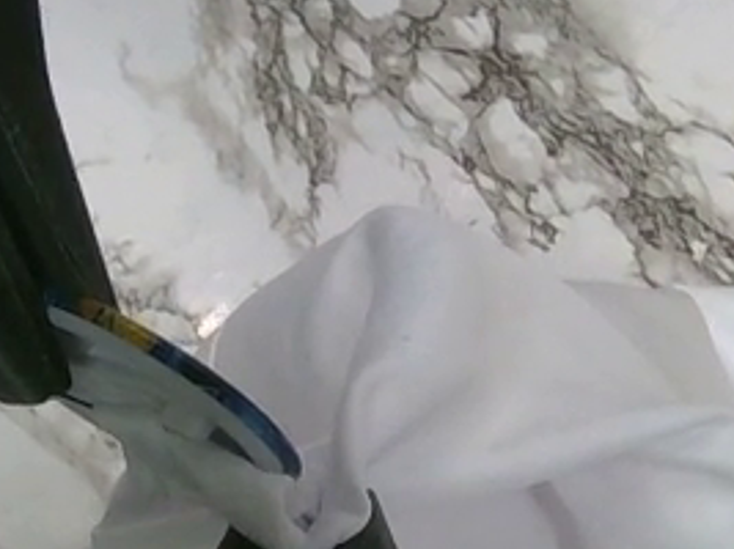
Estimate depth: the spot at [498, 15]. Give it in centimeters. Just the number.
46.3
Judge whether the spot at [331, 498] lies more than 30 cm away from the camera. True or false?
False.
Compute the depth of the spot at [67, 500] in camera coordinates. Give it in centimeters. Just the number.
37.3
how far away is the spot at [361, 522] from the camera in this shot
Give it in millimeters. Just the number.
126
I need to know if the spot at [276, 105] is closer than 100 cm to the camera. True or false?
True.
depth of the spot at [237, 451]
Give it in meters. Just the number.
0.117
